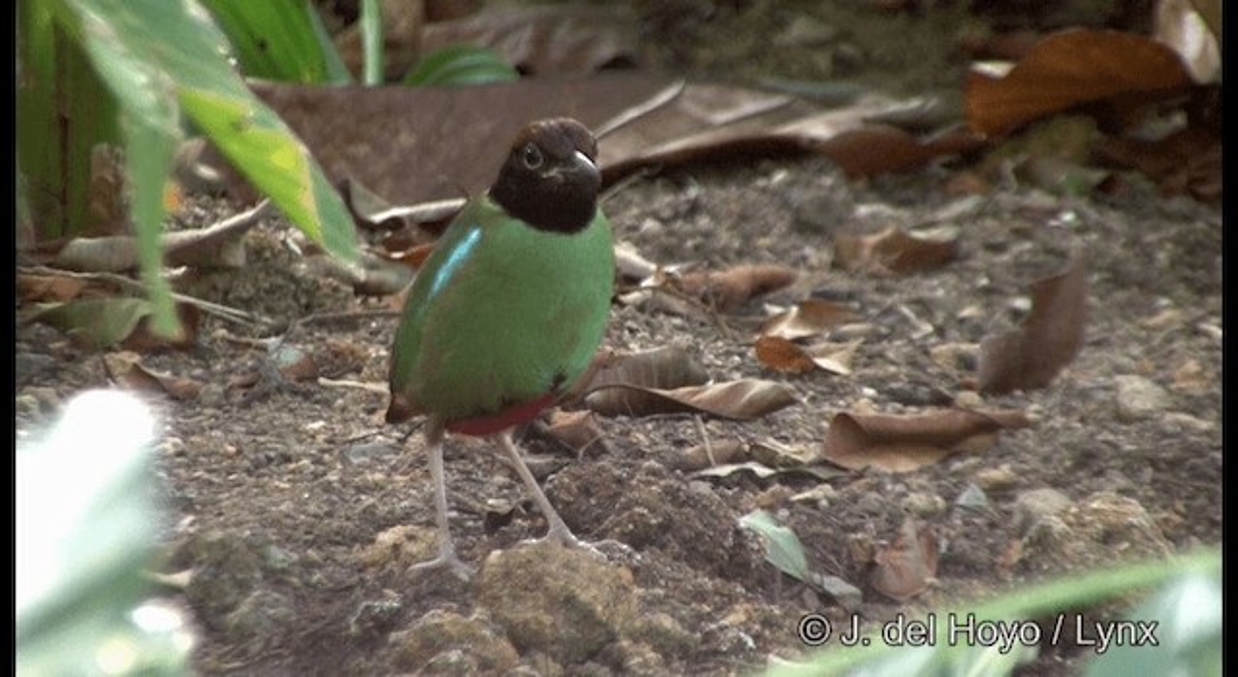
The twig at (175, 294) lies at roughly 121 cm from the camera.
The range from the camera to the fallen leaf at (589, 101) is 160 cm.
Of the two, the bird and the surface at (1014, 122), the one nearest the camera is the bird.
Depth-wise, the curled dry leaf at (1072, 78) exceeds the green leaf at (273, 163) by 80 cm.
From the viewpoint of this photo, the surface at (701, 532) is 113 cm away.
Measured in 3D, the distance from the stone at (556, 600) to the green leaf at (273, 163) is 19 cm.
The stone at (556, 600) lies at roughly 105 cm from the camera.
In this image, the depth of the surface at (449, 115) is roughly 143 cm.
